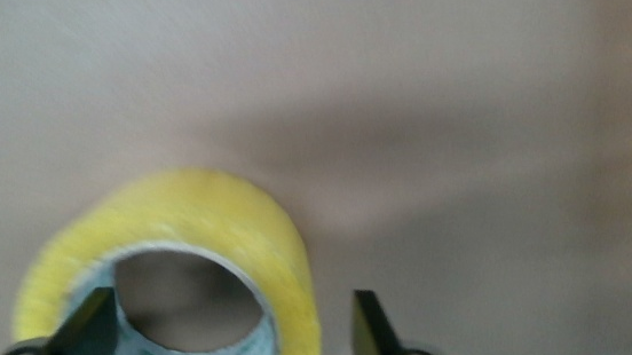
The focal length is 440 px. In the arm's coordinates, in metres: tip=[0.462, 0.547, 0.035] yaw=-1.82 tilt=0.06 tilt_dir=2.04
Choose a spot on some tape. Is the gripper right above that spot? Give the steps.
Tape: at (187, 301)
Spot straight below the gripper: (248, 254)
Offset right in the picture ≈ -0.029 m
Offset up in the picture ≈ -0.022 m
Picture right, in the arm's axes = (cos(yaw), sin(yaw)) = (cos(-1.82), sin(-1.82)) = (-0.247, -0.969)
Picture up, in the arm's axes = (-sin(yaw), cos(yaw)) = (0.969, -0.247)
Move = offset right * picture right + offset up * picture up = -0.029 * (-0.247, -0.969) + (-0.022) * (0.969, -0.247) = (-0.014, 0.034) m
New position = tip + move = (0.462, 0.547) + (-0.014, 0.034) = (0.448, 0.581) m
Length of the move = sqrt((-0.014)^2 + 0.034^2) = 0.037 m
Lined up (within 0.02 m)? 0.037 >= 0.02, so no
